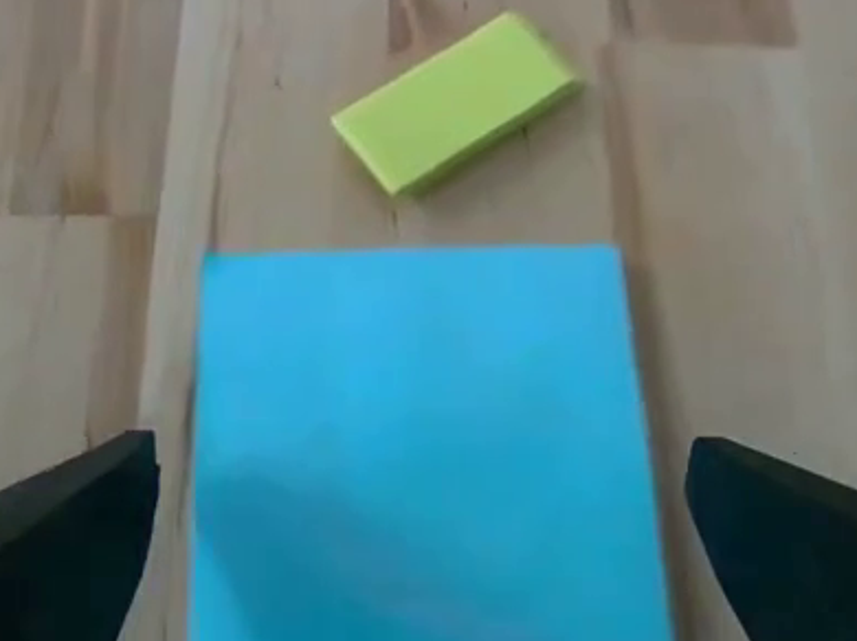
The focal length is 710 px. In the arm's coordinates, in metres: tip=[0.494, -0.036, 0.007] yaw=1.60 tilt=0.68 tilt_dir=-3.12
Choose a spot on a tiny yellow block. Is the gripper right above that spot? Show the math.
Tiny yellow block: at (453, 97)
Going straight down, the gripper lands at: (436, 480)
Gap right in the picture ≈ 0.005 m
Gap up in the picture ≈ 0.074 m
Picture right, in the arm's axes = (cos(yaw), sin(yaw)) = (cos(1.60), sin(1.60)) = (-0.029, 1.000)
Picture up, in the arm's axes = (-sin(yaw), cos(yaw)) = (-1.000, -0.029)
Move = gap right × picture right + gap up × picture up = 0.005 × (-0.029, 1.000) + 0.074 × (-1.000, -0.029) = (-0.074, 0.003) m
New position = tip + move = (0.494, -0.036) + (-0.074, 0.003) = (0.420, -0.033) m
Length of the move = √((-0.074)² + 0.003²) = 0.074 m
Lined up (within 0.02 m)? 0.074 ≥ 0.02, so no
